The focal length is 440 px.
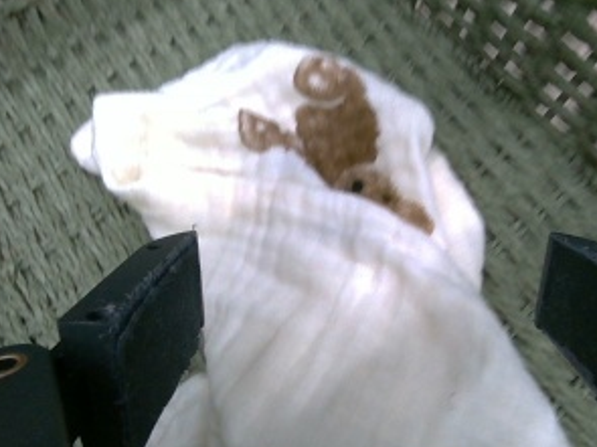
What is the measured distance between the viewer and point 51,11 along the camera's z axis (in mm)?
212

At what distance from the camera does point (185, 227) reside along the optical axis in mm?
164

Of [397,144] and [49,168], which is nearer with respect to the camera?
[397,144]

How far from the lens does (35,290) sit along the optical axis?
0.554ft

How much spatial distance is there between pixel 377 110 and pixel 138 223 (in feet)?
0.325

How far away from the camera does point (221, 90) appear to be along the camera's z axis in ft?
0.555

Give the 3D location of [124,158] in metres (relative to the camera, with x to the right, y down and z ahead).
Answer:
(-0.065, -0.024, 0.170)

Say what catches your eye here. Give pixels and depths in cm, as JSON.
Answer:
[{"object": "cloth", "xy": [308, 290], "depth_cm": 13.6}]

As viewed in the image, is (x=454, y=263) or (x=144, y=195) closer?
(x=454, y=263)

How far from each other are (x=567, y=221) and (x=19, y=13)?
9.93 inches

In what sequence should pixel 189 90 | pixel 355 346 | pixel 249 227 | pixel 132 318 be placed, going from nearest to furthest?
pixel 132 318 < pixel 355 346 < pixel 249 227 < pixel 189 90

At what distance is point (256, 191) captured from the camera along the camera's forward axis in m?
0.153

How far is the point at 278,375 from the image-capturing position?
129 mm

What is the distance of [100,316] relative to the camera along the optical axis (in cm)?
6.7

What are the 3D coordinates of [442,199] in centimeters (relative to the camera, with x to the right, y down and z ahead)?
(4.7, -0.8, 13.9)

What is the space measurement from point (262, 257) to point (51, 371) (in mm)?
87

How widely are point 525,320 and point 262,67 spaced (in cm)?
13.0

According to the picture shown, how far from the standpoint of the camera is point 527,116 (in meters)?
0.165
